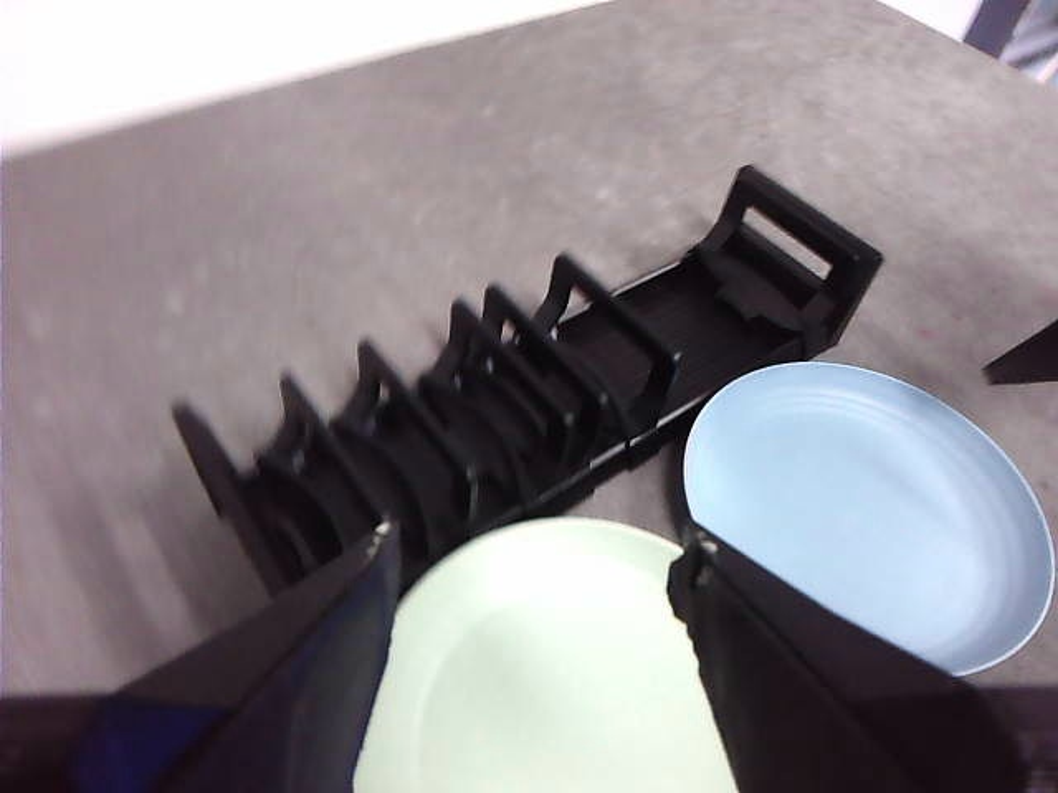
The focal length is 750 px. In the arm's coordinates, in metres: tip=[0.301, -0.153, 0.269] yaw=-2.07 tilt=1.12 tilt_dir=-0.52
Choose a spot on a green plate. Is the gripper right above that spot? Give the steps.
Green plate: at (546, 660)
Spot straight below the gripper: below the image
Gap right in the image ≈ 0.009 m
Gap up in the image ≈ 0.103 m
Image right, in the arm's axes = (cos(yaw), sin(yaw)) = (cos(-2.07), sin(-2.07)) = (-0.479, -0.878)
Image up, in the arm's axes = (-sin(yaw), cos(yaw)) = (0.878, -0.479)
Move = gap right × image right + gap up × image up = 0.009 × (-0.479, -0.878) + 0.103 × (0.878, -0.479) = (0.086, -0.057) m
Goal = tip + move = (0.301, -0.153) + (0.086, -0.057) = (0.387, -0.210) m
Distance to move = √(0.086² + (-0.057)²) = 0.103 m
Lined up (within 0.02 m)? 0.103 ≥ 0.02, so no
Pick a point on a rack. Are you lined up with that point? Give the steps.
Rack: at (529, 387)
Spot straight below the gripper: below the image
Gap right in the image ≈ -0.001 m
Gap up in the image ≈ 0.226 m
Image right, in the arm's axes = (cos(yaw), sin(yaw)) = (cos(-2.07), sin(-2.07)) = (-0.479, -0.878)
Image up, in the arm's axes = (-sin(yaw), cos(yaw)) = (0.878, -0.479)
Move = gap right × image right + gap up × image up = -0.001 × (-0.479, -0.878) + 0.226 × (0.878, -0.479) = (0.199, -0.107) m
Goal = tip + move = (0.301, -0.153) + (0.199, -0.107) = (0.500, -0.260) m
Distance to move = √(0.199² + (-0.107)²) = 0.226 m
Lined up (within 0.02 m)? 0.226 ≥ 0.02, so no
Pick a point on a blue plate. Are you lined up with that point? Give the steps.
Blue plate: at (870, 504)
Spot straight below the gripper: below the image
Gap right in the image ≈ 0.206 m
Gap up in the image ≈ 0.202 m
Image right, in the arm's axes = (cos(yaw), sin(yaw)) = (cos(-2.07), sin(-2.07)) = (-0.479, -0.878)
Image up, in the arm's axes = (-sin(yaw), cos(yaw)) = (0.878, -0.479)
Move = gap right × image right + gap up × image up = 0.206 × (-0.479, -0.878) + 0.202 × (0.878, -0.479) = (0.079, -0.278) m
Goal = tip + move = (0.301, -0.153) + (0.079, -0.278) = (0.380, -0.431) m
Distance to move = √(0.079² + (-0.278)²) = 0.289 m
Lined up (within 0.02 m)? 0.289 ≥ 0.02, so no
